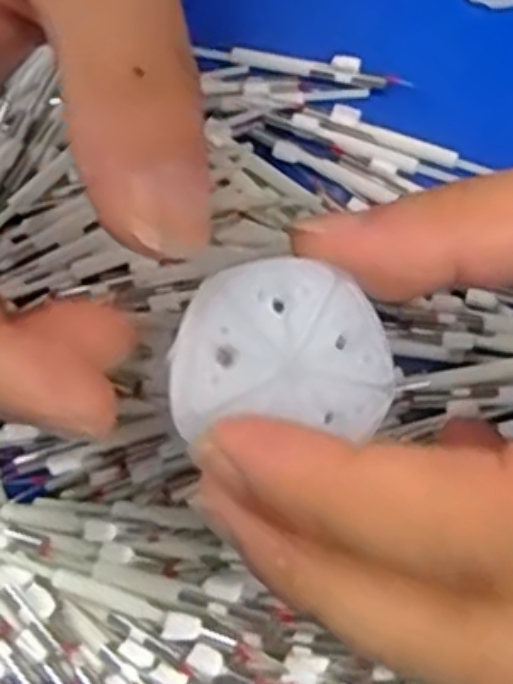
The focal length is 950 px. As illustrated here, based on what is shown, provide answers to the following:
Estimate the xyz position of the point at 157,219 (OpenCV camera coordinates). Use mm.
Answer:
(-15, -19, 146)

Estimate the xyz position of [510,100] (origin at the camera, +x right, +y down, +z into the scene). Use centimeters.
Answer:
(7.6, -7.2, 27.4)

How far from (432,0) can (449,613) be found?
0.204 meters

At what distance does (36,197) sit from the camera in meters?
0.269

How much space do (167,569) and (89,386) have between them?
0.270 feet

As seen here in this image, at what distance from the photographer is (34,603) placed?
23.7cm

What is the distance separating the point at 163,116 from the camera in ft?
0.487

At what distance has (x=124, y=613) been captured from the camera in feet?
0.755

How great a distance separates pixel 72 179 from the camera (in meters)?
0.269

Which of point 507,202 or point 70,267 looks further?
point 70,267

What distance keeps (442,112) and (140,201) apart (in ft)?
0.500

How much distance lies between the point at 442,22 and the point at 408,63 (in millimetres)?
20

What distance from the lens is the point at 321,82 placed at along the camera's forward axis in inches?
10.82

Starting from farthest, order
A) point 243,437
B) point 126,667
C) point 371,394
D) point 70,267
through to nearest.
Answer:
1. point 70,267
2. point 126,667
3. point 371,394
4. point 243,437

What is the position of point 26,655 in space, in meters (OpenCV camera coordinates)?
(-0.053, 0.072, 0.237)

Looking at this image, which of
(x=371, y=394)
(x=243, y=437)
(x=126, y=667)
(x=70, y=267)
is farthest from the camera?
(x=70, y=267)

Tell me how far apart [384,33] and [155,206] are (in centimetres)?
16.1

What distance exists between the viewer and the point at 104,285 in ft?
0.869

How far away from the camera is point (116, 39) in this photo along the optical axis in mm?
150

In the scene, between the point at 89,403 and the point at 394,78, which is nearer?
the point at 89,403

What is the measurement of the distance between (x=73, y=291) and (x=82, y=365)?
10.8 centimetres

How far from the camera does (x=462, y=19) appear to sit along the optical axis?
281 millimetres

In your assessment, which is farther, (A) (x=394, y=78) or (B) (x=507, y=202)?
(A) (x=394, y=78)
